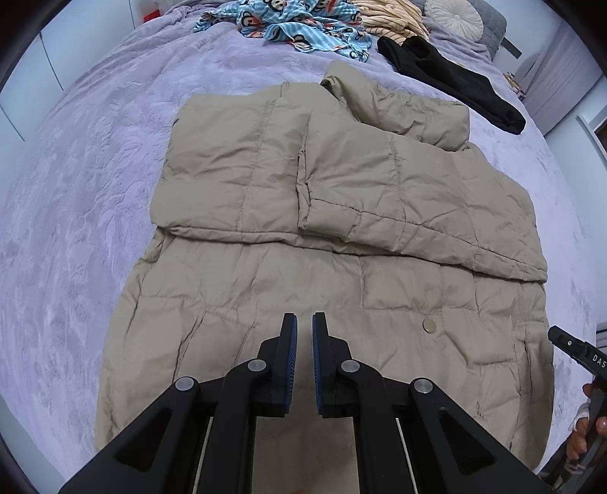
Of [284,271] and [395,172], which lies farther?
[395,172]

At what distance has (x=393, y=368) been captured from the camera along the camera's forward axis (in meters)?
0.16

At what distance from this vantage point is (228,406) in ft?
0.17

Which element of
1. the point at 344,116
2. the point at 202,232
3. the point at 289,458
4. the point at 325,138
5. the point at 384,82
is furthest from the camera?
the point at 384,82

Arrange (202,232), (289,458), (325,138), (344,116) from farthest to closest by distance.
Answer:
(344,116) → (325,138) → (202,232) → (289,458)

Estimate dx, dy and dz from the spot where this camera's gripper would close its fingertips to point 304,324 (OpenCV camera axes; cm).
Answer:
(-0.2, 1.2, 3.3)

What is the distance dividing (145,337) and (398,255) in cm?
22.7

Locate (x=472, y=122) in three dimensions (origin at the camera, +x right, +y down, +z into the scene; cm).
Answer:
(37.8, -31.2, 36.4)

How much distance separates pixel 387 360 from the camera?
160mm

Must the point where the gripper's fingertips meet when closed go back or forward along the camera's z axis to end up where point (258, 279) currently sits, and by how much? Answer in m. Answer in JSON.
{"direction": "forward", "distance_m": 0.043}

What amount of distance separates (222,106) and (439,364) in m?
0.33

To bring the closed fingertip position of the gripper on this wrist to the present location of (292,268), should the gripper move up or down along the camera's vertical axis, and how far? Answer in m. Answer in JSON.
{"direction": "up", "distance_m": 0.028}

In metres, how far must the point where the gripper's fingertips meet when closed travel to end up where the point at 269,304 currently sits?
0.04

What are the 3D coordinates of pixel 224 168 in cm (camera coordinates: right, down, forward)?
(-7.2, -8.0, 18.5)

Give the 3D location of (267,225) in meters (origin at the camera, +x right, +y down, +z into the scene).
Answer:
(-0.030, -0.026, 0.181)

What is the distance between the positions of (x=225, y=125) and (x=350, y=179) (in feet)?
0.43

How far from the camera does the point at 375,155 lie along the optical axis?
212 mm

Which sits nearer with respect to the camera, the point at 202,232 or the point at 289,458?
the point at 289,458

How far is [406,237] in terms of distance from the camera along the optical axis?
0.20 metres

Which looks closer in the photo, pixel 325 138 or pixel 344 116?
pixel 325 138

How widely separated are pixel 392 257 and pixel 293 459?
0.19m

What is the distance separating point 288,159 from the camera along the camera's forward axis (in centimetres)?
19.6

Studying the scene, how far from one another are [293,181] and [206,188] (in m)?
0.07

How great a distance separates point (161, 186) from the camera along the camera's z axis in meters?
0.18

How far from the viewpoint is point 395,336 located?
17.2cm

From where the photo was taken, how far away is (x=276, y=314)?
0.17 meters

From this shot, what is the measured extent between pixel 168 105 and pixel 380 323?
0.41m
